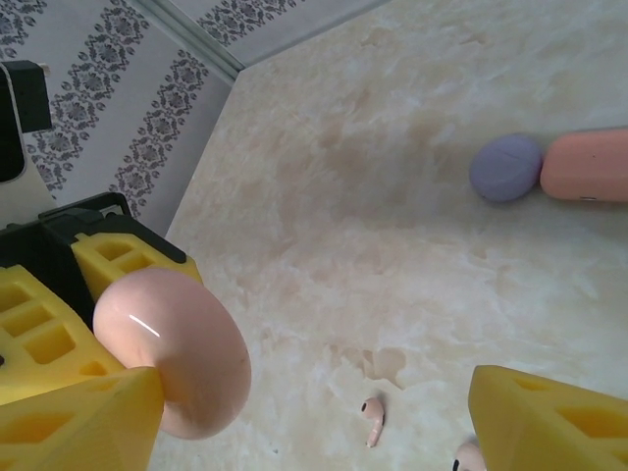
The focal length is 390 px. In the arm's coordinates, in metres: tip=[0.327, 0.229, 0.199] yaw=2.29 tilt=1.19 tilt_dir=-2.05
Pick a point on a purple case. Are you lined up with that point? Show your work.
Purple case: at (505, 167)
Spot straight below the gripper: (546, 446)
Error right in the image ≈ 0.035 m (measured in the arm's xy plane; from this camera angle, the point appears left of the landing spot)
Error up in the image ≈ 0.169 m
Image right, in the arm's axes = (cos(yaw), sin(yaw)) = (cos(2.29), sin(2.29)) = (-0.659, 0.752)
Image up, in the arm's axes = (-sin(yaw), cos(yaw)) = (-0.752, -0.659)
Move = error right * image right + error up * image up = 0.035 * (-0.659, 0.752) + 0.169 * (-0.752, -0.659) = (-0.150, -0.085) m
Goal = tip + move = (0.327, 0.229) + (-0.150, -0.085) = (0.177, 0.144) m
Length of the move = sqrt((-0.150)^2 + (-0.085)^2) = 0.172 m
Lined up (within 0.02 m)? 0.172 >= 0.02, so no
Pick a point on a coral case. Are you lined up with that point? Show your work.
Coral case: at (586, 164)
Spot straight below the gripper: (546, 446)
Error right in the image ≈ 0.076 m
Error up in the image ≈ 0.145 m
Image right, in the arm's axes = (cos(yaw), sin(yaw)) = (cos(2.29), sin(2.29)) = (-0.659, 0.752)
Image up, in the arm's axes = (-sin(yaw), cos(yaw)) = (-0.752, -0.659)
Move = error right * image right + error up * image up = 0.076 * (-0.659, 0.752) + 0.145 * (-0.752, -0.659) = (-0.159, -0.038) m
Goal = tip + move = (0.327, 0.229) + (-0.159, -0.038) = (0.168, 0.191) m
Length of the move = sqrt((-0.159)^2 + (-0.038)^2) = 0.163 m
Lined up (within 0.02 m)? 0.163 >= 0.02, so no
